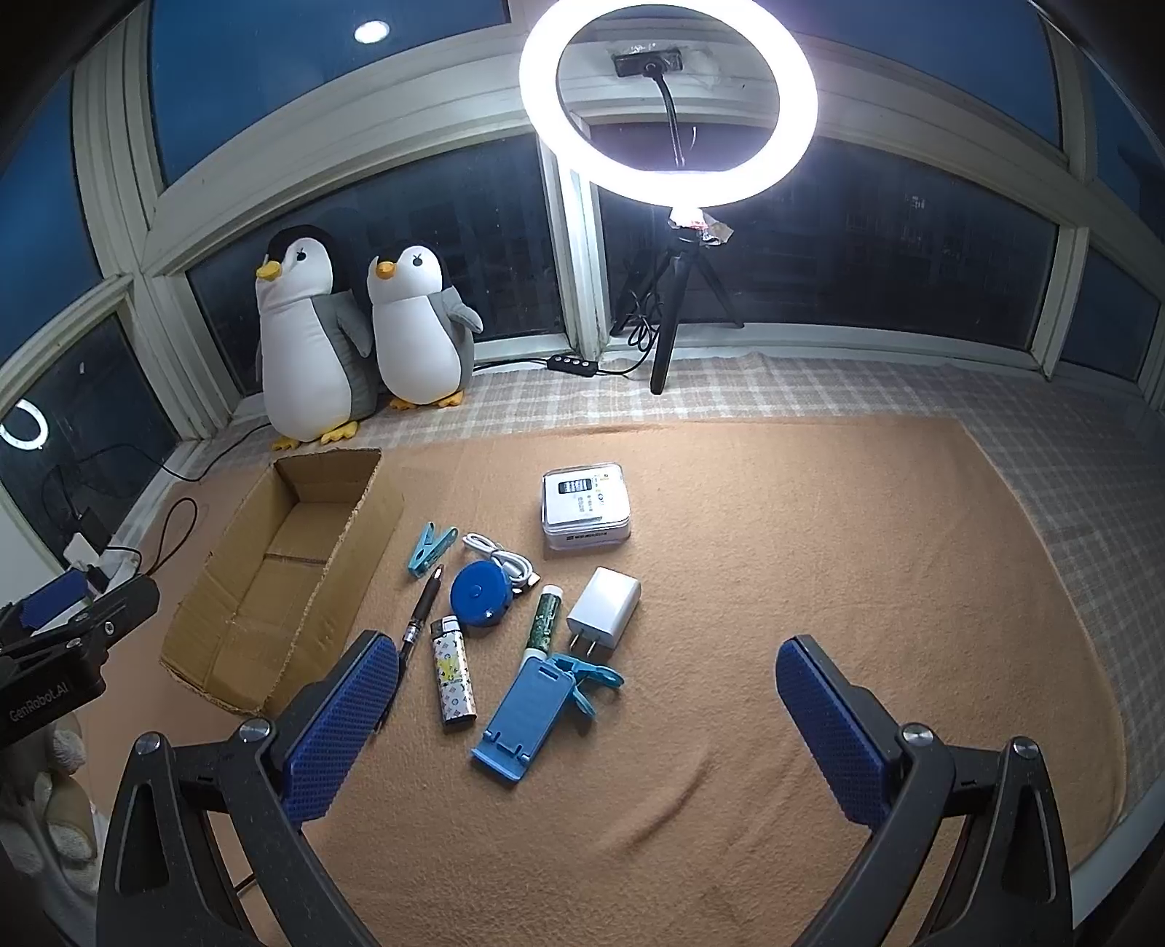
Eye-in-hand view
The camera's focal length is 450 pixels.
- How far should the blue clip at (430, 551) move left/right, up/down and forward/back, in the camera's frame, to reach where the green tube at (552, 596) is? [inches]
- 4.2 in right, 1.1 in down, 1.9 in back
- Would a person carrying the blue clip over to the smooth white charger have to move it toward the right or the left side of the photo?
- right
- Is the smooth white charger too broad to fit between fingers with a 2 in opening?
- nope
